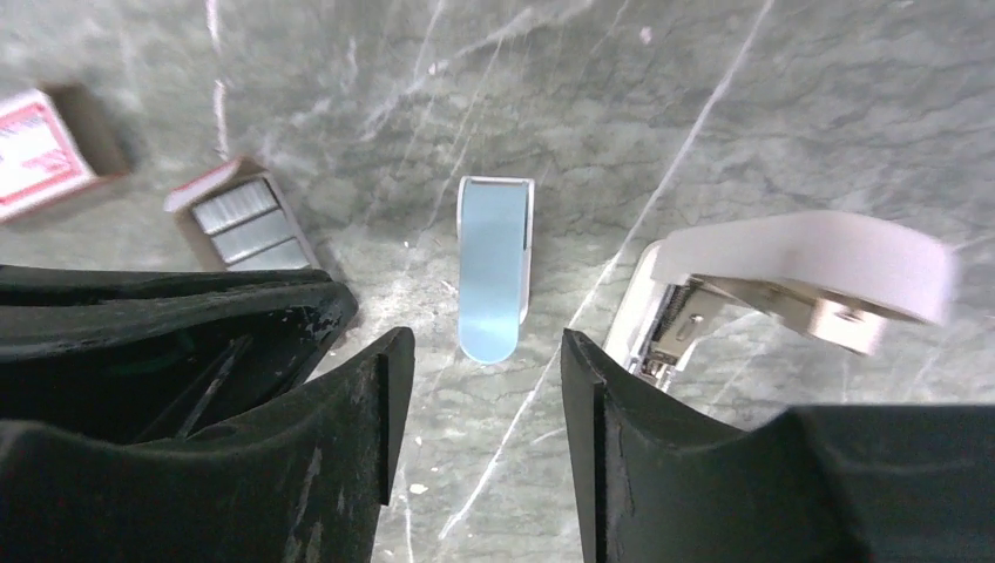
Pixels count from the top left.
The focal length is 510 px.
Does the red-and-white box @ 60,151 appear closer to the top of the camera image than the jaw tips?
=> Yes.
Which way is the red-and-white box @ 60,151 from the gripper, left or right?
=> Left.
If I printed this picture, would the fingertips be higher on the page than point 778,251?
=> No.
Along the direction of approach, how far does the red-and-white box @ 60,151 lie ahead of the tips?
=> 7.8 centimetres.
